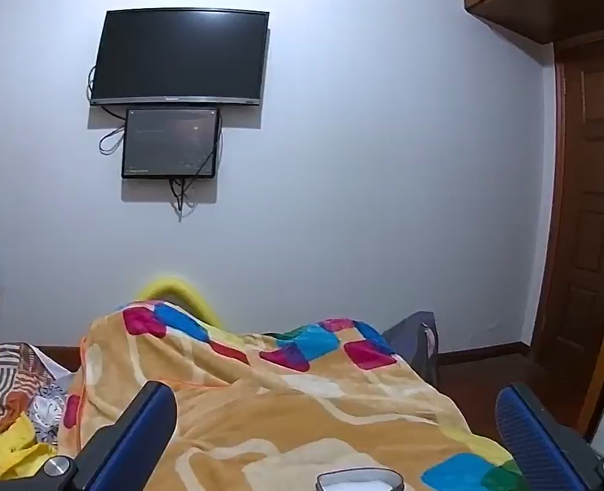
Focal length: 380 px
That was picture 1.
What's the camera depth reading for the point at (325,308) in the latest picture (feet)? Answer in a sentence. The camera is separated from the point at (325,308) in the latest picture by 5.9 feet.
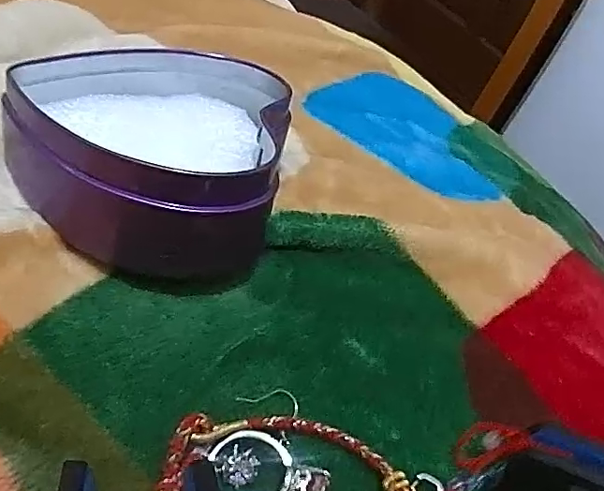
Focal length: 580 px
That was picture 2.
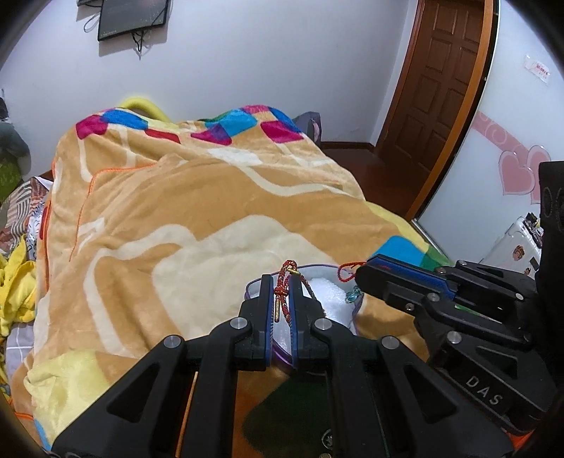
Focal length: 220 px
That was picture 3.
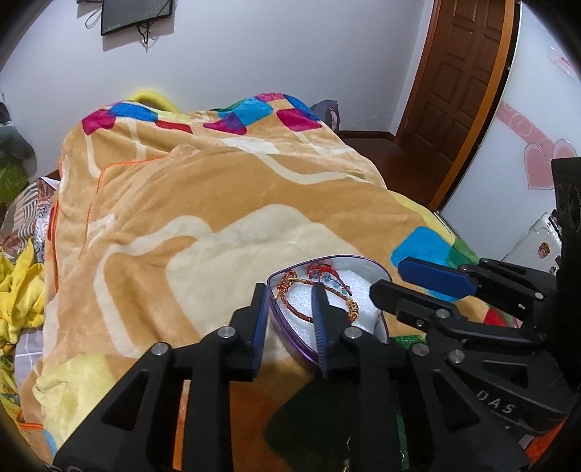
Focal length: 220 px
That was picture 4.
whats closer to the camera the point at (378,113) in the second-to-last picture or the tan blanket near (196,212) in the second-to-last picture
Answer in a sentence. Comparing the point at (378,113) in the second-to-last picture with the tan blanket near (196,212) in the second-to-last picture, the nearer to the camera is the tan blanket near (196,212) in the second-to-last picture.
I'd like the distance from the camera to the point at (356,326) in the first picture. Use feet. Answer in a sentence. The range from the camera to the point at (356,326) in the first picture is 3.4 feet.
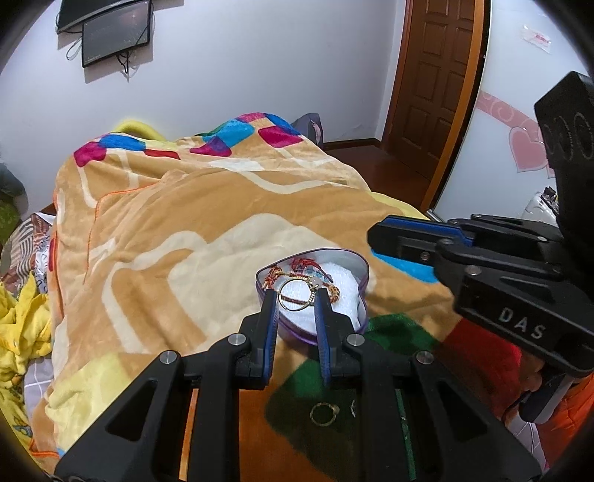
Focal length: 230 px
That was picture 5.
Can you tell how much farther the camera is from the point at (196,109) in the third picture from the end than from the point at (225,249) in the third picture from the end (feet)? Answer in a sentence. The point at (196,109) in the third picture from the end sits deeper in the scene than the point at (225,249) in the third picture from the end, by 3.0 feet.
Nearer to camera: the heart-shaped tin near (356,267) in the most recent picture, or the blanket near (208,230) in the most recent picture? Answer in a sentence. Of the heart-shaped tin near (356,267) in the most recent picture and the blanket near (208,230) in the most recent picture, the lower depth value goes to the heart-shaped tin.
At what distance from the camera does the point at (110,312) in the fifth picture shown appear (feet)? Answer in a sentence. In camera coordinates, the point at (110,312) in the fifth picture shown has a depth of 0.5 feet.
